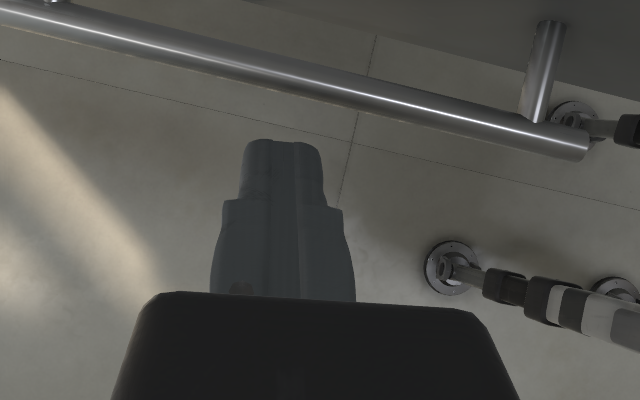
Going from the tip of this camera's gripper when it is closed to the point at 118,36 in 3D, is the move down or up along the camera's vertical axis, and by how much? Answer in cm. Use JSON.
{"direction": "up", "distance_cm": 4.1}

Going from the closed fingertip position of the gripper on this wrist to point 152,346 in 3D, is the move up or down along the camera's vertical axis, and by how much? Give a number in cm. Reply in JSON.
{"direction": "down", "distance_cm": 2.1}

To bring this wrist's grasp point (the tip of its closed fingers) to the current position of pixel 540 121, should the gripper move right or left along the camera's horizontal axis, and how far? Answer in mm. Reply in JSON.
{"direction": "right", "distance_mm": 85}

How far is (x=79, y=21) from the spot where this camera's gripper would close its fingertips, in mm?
77

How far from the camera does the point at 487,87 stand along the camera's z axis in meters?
1.004

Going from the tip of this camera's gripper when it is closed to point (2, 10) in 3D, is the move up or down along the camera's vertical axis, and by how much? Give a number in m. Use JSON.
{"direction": "up", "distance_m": 0.048}

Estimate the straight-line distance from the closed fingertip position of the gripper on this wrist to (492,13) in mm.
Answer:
94

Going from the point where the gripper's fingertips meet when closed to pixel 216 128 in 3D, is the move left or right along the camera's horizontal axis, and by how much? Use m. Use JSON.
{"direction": "left", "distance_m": 0.164}

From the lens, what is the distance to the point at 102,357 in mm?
976

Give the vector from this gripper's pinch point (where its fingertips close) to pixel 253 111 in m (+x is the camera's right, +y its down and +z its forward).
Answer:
(-0.102, -0.141, 0.804)

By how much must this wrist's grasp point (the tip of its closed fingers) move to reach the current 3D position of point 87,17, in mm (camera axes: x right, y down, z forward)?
(-60, -46, 7)

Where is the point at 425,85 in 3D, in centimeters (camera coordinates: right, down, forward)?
(18.4, -20.0, 99.4)

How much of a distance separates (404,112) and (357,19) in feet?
0.239

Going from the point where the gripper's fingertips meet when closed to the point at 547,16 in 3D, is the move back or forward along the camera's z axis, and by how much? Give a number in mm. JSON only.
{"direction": "forward", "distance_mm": 19}

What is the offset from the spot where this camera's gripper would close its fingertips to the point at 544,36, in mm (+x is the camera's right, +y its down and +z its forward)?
(86, -45, 22)

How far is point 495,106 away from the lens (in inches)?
39.65

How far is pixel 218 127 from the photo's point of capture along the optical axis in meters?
0.969

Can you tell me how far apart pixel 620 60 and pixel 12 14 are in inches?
8.31

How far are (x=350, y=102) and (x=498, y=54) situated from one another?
94mm

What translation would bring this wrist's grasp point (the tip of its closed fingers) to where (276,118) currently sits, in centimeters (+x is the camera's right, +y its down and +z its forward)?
(-6.3, -13.0, 80.8)
